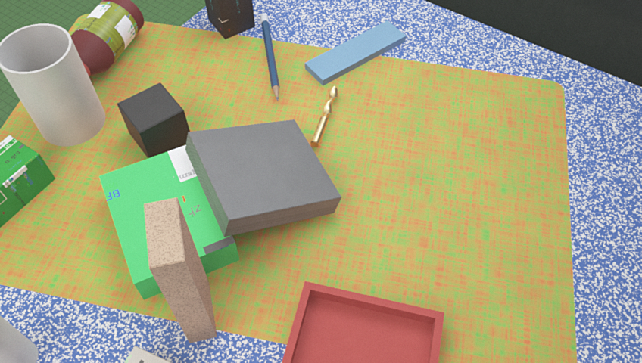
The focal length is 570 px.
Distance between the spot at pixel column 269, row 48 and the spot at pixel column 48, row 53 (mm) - 232 millimeters
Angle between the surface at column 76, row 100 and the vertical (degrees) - 0°
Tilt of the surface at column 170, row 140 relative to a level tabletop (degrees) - 90°
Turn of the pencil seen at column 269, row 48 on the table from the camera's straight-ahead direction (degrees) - 10°
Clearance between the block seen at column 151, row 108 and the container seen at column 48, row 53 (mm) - 32 millimeters
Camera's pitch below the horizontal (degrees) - 55°
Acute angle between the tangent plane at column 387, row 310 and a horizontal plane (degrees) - 86°
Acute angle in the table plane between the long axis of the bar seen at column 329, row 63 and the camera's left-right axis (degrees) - 37°
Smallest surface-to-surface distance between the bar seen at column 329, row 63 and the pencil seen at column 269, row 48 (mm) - 32 millimeters
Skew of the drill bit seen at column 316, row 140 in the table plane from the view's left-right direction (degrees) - 74°
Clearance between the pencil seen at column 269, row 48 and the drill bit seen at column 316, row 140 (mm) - 50 millimeters
